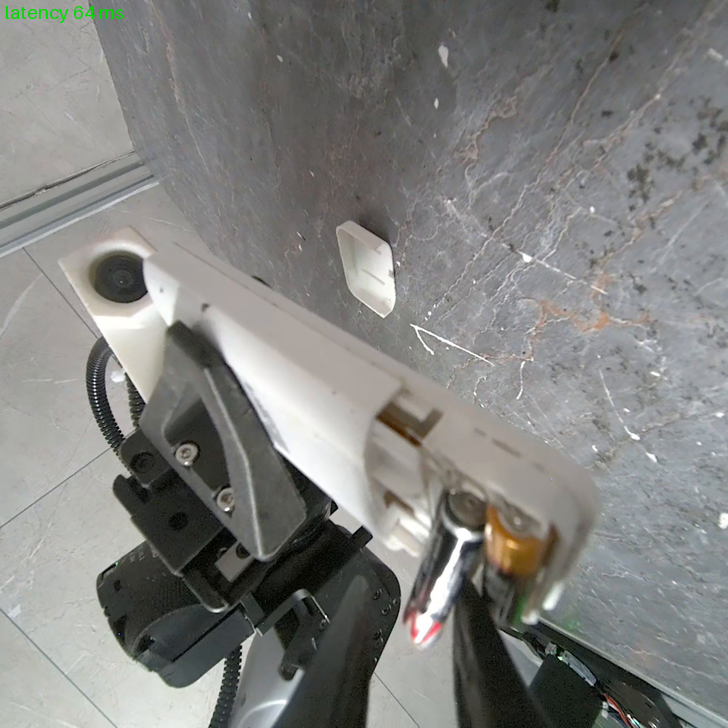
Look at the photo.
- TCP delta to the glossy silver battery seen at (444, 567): 0.3 inches right; 0.9 inches up; 0.4 inches back
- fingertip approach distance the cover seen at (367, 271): 8.0 inches
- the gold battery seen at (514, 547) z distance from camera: 2.4 inches
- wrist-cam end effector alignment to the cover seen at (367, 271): 1.1 inches left; 0.7 inches up
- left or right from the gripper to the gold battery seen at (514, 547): Right
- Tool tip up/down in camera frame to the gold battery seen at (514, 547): Up
